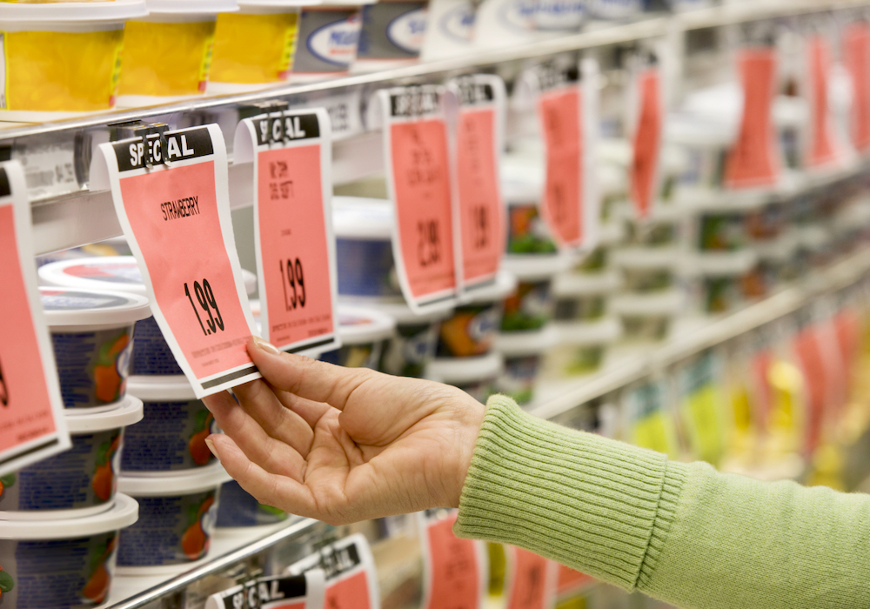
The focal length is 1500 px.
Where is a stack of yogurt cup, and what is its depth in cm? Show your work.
Pixel: (158, 438)
Endpoints: (117, 258), (187, 566)
Span in pixels = √((187 − 117)² + (566 − 258)²) = 316 px
Physical span ≈ 18.8 cm
Depth = focal length × physical span / span in pixels = 1500 × 18.8 / 316 = 89.2 cm
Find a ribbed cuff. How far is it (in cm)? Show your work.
Pixel: (567, 495)
Endpoints: (471, 460), (666, 530)
Span in pixels = √((666 − 471)² + (530 − 460)²) = 207 px
Physical span ≈ 12.4 cm
Depth = focal length × physical span / span in pixels = 1500 × 12.4 / 207 = 89.9 cm
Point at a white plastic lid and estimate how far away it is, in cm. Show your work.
Pixel: (108, 275)
Endpoints: (36, 271), (256, 280)
Span in pixels = √((256 − 36)² + (280 − 271)²) = 220 px
Physical span ≈ 13.0 cm
Depth = focal length × physical span / span in pixels = 1500 × 13.0 / 220 = 88.6 cm
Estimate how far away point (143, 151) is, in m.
0.76
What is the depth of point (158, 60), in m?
0.83
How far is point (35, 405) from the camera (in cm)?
69.8
